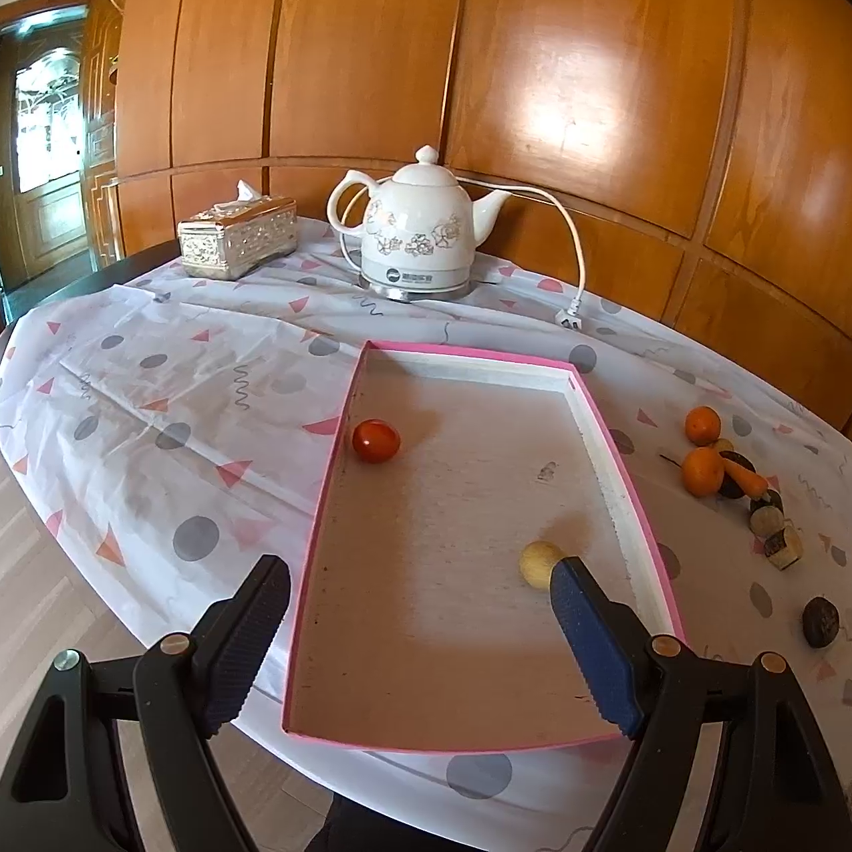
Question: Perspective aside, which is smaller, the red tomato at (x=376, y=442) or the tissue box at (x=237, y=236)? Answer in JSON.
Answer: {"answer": "red tomato"}

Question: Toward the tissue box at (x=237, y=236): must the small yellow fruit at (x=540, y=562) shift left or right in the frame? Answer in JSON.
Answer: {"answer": "left"}

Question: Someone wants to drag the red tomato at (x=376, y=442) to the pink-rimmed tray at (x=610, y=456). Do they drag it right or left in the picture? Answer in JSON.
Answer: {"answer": "right"}

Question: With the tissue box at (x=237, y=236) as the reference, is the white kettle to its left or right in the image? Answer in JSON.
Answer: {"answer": "right"}

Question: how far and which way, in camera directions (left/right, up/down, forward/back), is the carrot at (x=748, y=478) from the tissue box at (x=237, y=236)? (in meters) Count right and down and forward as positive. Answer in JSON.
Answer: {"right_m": 0.543, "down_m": 0.331, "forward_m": -0.222}

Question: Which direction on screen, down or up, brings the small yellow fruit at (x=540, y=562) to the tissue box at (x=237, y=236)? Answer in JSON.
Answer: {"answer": "up"}

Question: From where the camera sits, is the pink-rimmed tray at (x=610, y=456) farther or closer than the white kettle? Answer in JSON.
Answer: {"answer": "closer"}

